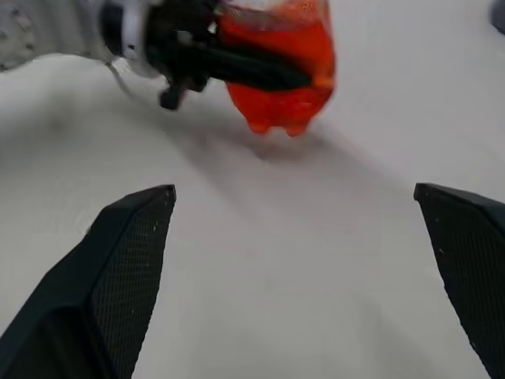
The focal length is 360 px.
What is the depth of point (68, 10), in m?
0.243
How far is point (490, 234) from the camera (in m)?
0.071
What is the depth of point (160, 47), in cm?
24.2
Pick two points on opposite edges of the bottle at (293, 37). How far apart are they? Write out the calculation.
Actual size ~ 7.1 cm
Endpoints: (229, 44), (332, 33)
Size in the image = sqrt((332 - 229)**2 + (44 - 33)**2) = 104 px
